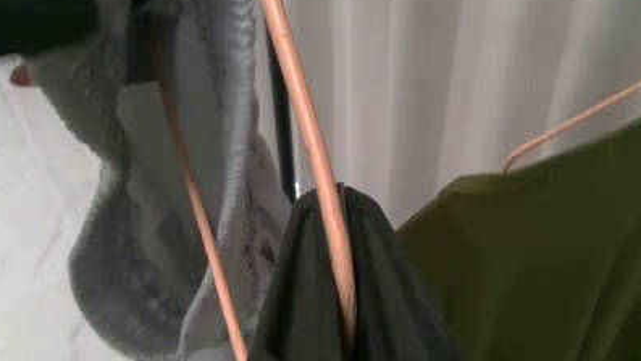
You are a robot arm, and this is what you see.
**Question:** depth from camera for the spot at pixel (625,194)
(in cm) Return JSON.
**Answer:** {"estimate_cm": 43.3}

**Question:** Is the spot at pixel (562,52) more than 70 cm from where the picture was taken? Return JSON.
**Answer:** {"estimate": true}

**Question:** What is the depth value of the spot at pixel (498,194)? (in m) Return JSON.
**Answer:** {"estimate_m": 0.412}

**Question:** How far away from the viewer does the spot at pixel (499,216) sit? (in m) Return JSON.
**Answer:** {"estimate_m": 0.419}

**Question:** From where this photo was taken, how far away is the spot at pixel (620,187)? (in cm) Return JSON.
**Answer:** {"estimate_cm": 43.2}

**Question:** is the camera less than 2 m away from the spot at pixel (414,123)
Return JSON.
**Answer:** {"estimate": true}

